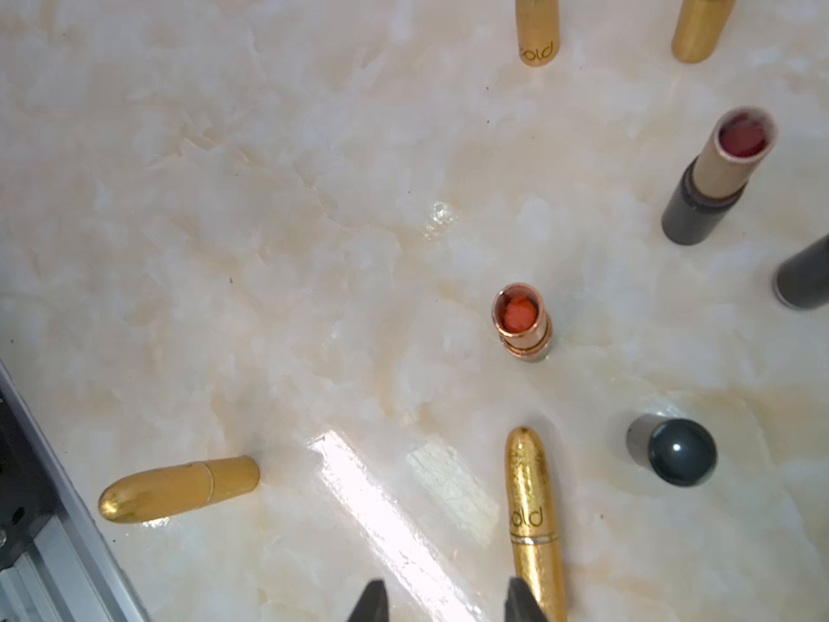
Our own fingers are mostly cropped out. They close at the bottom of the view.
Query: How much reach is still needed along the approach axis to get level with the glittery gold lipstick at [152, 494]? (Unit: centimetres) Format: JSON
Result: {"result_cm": 6.7}
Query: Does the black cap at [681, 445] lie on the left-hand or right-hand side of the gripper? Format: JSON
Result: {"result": "right"}
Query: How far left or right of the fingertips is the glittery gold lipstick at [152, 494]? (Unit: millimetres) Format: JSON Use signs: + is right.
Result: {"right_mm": -113}
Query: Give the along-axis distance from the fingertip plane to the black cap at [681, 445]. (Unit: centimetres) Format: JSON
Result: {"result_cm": 4.8}
